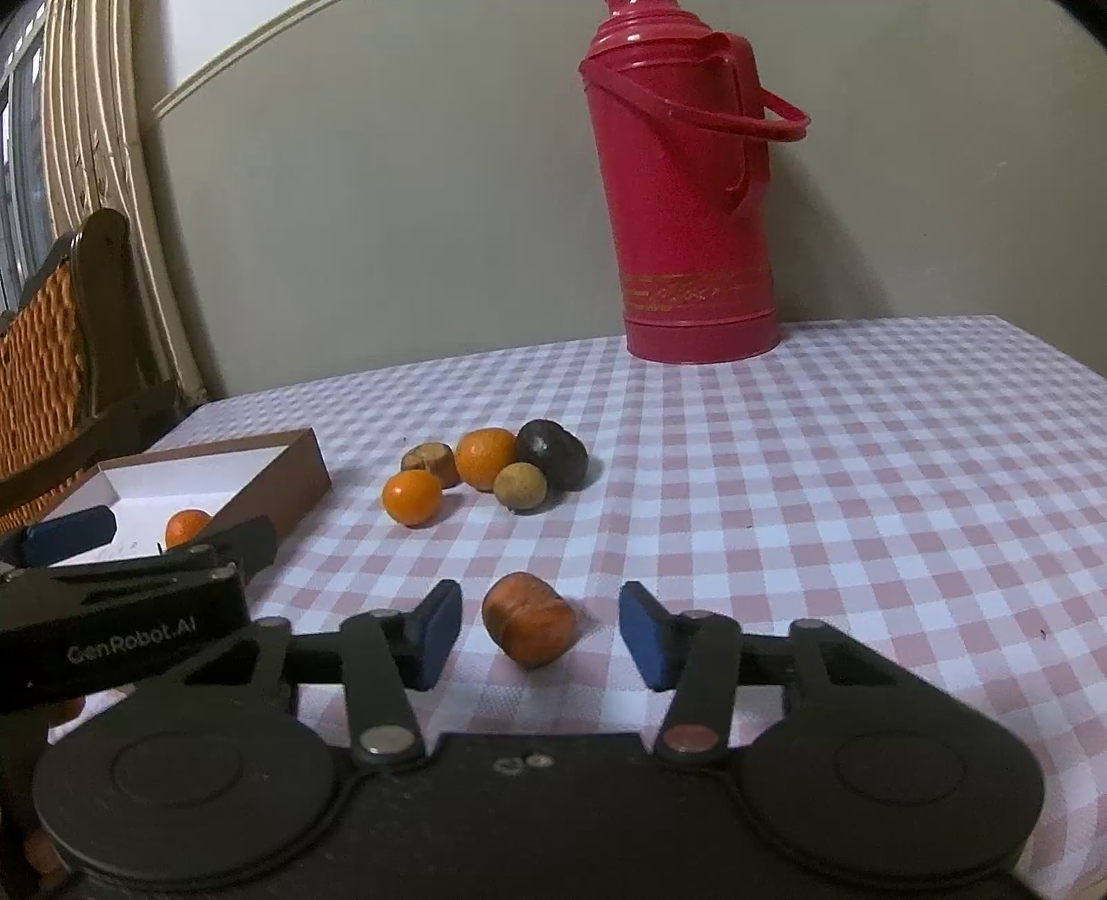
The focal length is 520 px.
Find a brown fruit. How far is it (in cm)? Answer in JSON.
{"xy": [528, 620], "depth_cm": 16.7}
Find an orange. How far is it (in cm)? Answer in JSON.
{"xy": [486, 451], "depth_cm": 28.1}
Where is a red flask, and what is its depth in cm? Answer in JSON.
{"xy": [651, 111], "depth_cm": 29.9}
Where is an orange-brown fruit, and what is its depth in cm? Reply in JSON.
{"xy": [186, 523], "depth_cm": 26.4}
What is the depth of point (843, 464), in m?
0.246
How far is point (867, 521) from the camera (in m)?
0.201
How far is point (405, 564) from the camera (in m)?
0.246
